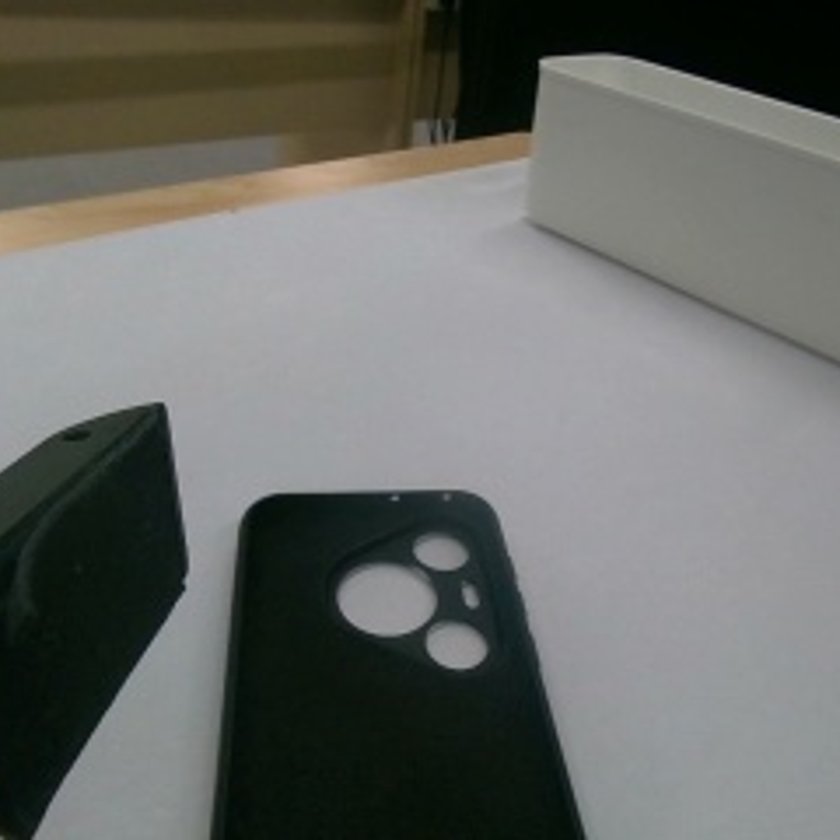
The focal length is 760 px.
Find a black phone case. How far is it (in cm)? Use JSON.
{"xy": [383, 743], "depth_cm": 18.6}
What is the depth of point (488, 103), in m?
1.524
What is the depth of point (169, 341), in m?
0.318
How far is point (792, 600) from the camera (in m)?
0.247
